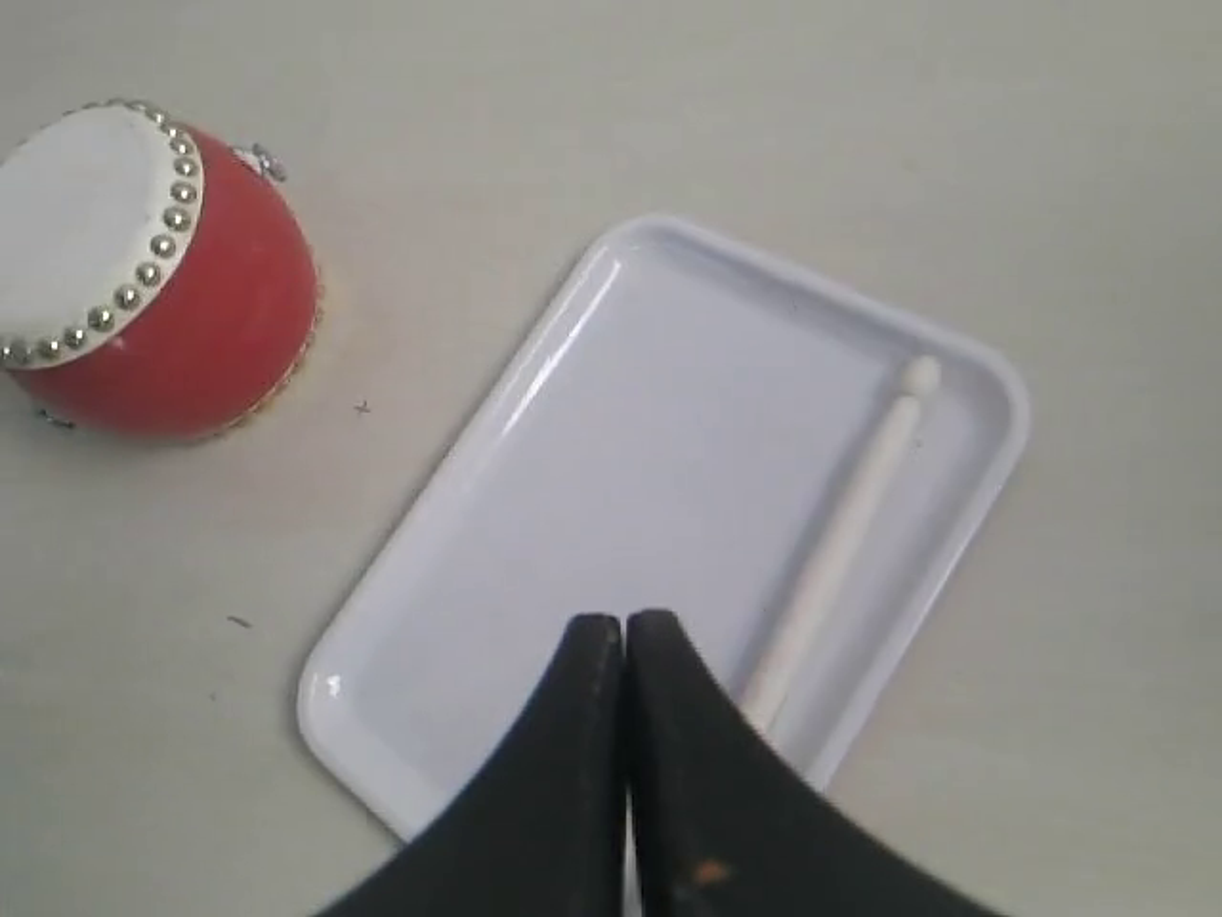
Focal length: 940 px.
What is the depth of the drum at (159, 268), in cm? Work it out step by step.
True size ≈ 13.9 cm
Edges: (159, 109), (159, 438)
Size in pixels = 438 - 109 = 329 px
Distance = focal length * true size / size in pixels = 940 * 13.9 / 329 = 39.7 cm
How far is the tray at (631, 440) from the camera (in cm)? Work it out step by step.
True size ≈ 19.3 cm
Edges: (462, 433), (868, 712)
Size in pixels = sqrt((868 - 462)^2 + (712 - 433)^2) = 493 px
Distance = focal length * true size / size in pixels = 940 * 19.3 / 493 = 36.8 cm
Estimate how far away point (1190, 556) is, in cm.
30.7
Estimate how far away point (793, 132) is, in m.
0.41
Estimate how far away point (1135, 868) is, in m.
0.28
